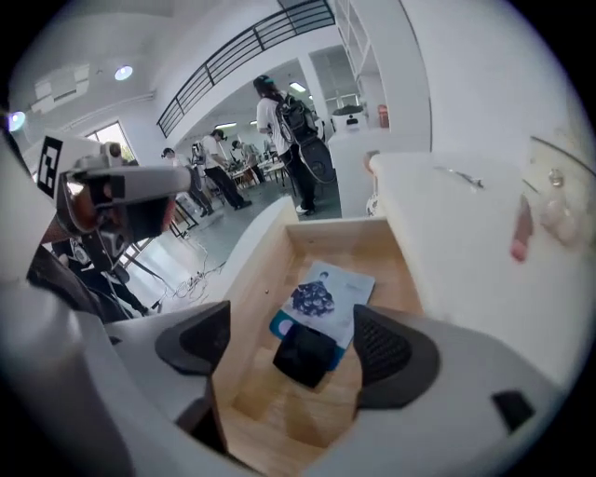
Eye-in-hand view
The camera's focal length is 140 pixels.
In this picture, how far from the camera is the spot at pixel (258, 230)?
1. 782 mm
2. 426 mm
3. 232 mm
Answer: 3
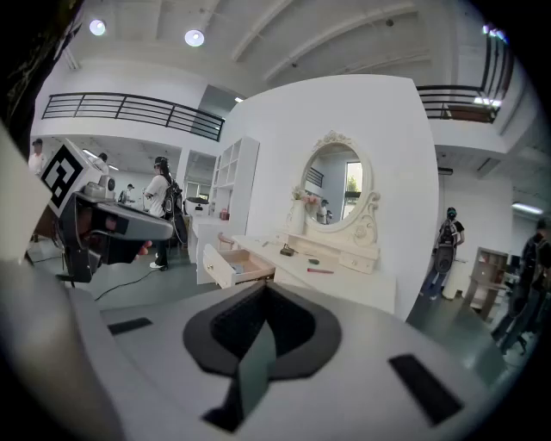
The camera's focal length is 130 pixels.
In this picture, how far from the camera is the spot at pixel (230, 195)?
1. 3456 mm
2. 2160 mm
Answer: 2
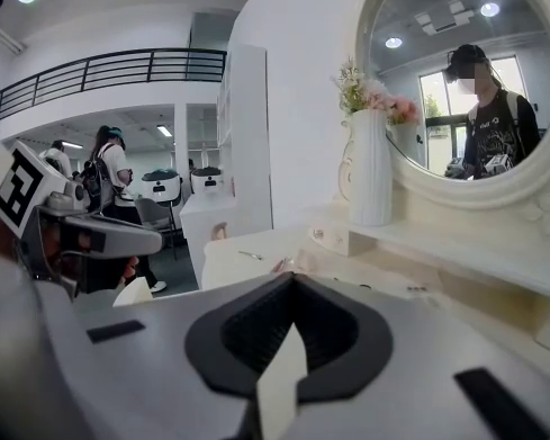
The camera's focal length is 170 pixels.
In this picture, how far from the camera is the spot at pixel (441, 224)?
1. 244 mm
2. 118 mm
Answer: 1
